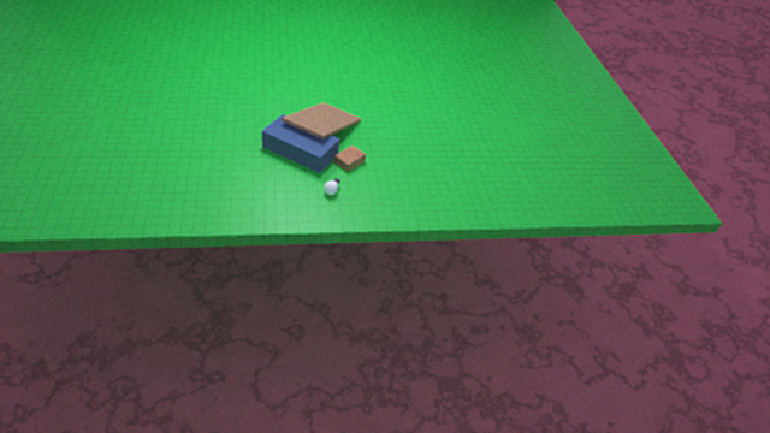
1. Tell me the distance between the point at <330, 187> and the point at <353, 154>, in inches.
Approx. 4.4 in.
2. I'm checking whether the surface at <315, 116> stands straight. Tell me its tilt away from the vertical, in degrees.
Approx. 72 deg.
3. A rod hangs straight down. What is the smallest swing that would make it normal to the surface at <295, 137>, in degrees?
Approx. 1 deg.
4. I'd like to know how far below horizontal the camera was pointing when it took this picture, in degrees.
Approx. 45 deg.
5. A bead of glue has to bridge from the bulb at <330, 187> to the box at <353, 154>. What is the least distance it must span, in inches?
Approx. 1.7 in.
